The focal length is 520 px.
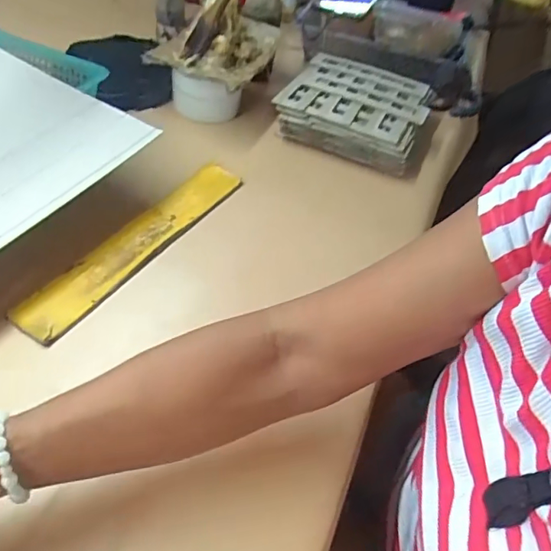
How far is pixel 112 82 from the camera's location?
24.59 inches

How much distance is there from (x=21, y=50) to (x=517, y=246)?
58.4cm

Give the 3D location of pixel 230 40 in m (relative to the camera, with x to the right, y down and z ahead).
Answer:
(-0.051, -0.270, 0.599)

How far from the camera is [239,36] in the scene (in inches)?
24.11

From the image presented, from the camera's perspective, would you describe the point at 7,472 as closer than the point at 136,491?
Yes

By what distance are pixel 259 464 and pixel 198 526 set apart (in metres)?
0.057

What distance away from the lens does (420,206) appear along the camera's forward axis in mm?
602

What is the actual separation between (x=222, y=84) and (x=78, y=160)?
20.1 centimetres

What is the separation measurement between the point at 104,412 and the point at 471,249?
215mm

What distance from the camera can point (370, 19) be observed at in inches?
29.04

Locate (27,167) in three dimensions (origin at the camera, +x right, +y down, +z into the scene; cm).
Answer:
(-22.1, -9.6, 46.3)

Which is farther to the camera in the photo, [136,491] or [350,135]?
[350,135]

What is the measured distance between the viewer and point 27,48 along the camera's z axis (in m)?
0.592

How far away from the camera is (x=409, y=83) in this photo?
0.682m

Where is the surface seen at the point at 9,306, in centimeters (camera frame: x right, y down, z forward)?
(-22.1, 2.6, 43.2)

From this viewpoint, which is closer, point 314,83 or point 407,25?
point 314,83

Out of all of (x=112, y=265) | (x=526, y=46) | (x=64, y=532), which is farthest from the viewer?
(x=526, y=46)

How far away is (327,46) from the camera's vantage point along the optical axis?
28.38 inches

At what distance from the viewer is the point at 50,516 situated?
0.330 meters

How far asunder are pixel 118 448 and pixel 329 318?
141 mm

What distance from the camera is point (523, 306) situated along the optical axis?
0.246m

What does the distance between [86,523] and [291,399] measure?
156mm

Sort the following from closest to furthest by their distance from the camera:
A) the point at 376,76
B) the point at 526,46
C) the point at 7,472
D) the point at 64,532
the point at 7,472 < the point at 64,532 < the point at 376,76 < the point at 526,46
